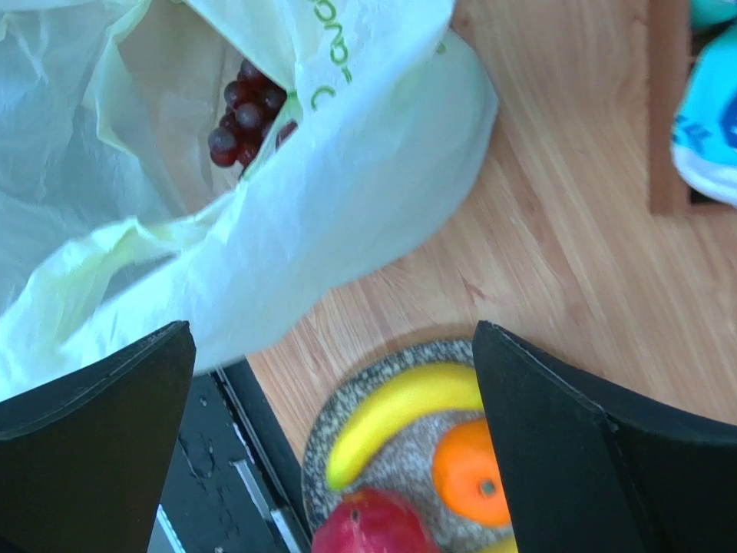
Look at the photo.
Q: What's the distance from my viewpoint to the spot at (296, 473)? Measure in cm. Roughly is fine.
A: 45
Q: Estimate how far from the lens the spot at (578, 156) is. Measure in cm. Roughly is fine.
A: 36
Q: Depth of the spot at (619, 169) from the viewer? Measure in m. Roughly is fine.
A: 0.35
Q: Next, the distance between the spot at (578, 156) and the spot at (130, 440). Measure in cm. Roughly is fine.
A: 35
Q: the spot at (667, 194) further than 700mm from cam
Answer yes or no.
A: no
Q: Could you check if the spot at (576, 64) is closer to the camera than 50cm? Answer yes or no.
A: yes
